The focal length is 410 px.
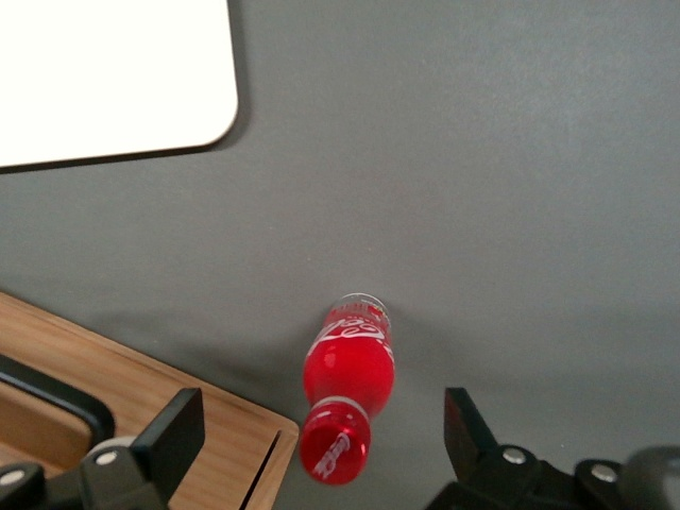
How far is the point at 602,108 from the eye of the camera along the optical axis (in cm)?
31.4

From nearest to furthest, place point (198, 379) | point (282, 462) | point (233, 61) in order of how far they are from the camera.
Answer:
point (282, 462)
point (233, 61)
point (198, 379)

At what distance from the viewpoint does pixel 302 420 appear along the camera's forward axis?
1.173ft

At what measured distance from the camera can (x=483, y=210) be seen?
0.328 meters

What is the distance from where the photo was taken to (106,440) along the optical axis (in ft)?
0.686

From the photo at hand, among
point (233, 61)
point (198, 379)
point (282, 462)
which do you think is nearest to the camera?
point (282, 462)

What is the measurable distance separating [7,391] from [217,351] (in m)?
0.157

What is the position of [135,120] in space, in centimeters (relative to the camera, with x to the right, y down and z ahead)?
(-17.3, -11.2, 33.6)

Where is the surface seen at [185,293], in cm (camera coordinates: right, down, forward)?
(-13.7, 3.3, 35.1)

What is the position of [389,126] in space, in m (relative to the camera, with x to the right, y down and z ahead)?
(0.035, -0.102, 0.326)

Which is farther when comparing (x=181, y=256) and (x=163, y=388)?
(x=181, y=256)

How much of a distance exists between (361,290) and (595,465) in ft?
0.839

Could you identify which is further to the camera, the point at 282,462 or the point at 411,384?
the point at 411,384

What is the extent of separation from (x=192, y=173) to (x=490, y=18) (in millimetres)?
266

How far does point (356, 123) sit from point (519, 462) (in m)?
0.282

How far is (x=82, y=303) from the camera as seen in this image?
1.177ft

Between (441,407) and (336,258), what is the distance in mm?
156

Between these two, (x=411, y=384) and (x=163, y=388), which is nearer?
(x=163, y=388)

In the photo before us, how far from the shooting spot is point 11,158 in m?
0.346

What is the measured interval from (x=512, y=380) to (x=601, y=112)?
0.742 feet

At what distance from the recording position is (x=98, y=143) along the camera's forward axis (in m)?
0.340

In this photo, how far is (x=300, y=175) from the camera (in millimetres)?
334

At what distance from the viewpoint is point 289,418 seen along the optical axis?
358mm
